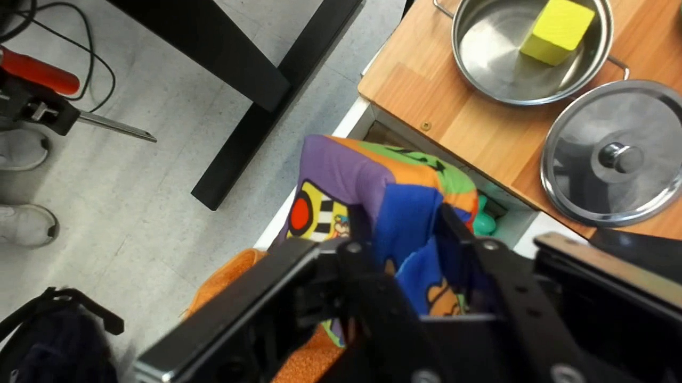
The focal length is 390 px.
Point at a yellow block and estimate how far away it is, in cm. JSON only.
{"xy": [565, 19], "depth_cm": 25.8}
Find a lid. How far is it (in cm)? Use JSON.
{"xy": [611, 153], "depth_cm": 25.6}
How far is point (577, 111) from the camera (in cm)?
25.6
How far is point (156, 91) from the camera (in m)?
0.947
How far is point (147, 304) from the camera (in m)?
0.929
